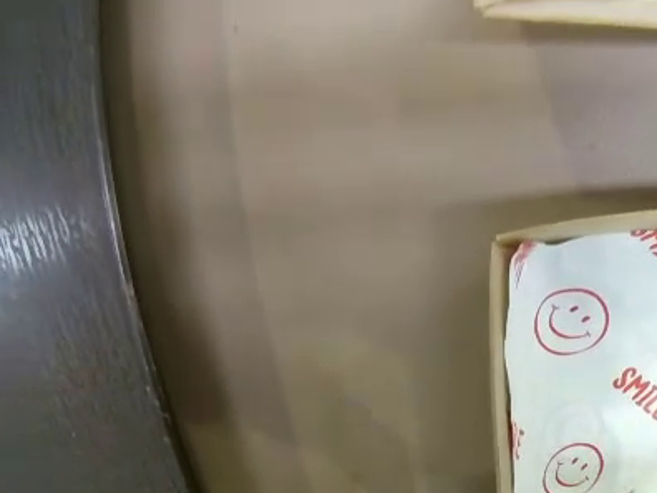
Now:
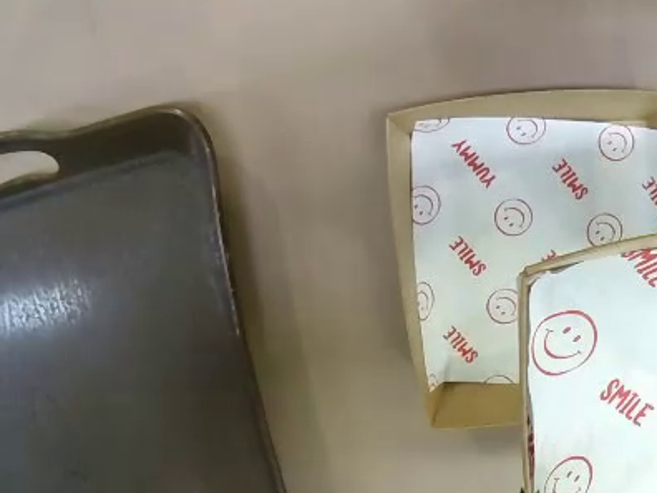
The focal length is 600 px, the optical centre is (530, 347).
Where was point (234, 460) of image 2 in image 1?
[69, 203]
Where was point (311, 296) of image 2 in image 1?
out of view
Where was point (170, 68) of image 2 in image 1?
out of view
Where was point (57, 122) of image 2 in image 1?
out of view
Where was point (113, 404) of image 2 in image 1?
out of view
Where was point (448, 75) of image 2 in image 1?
out of view
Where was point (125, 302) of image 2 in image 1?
out of view
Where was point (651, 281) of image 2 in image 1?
moved
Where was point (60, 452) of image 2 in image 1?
out of view
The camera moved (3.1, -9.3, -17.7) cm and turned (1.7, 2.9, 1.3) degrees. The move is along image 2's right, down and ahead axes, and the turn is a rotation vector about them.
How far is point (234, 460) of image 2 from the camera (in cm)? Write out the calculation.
Same point in image 1: (69, 203)
Lens distortion: too large to triangulate
Depth by eye ≈ 29.4 cm
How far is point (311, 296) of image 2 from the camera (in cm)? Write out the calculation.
Same point in image 1: out of view, so can't triangulate
Depth by eye ≈ 27.6 cm
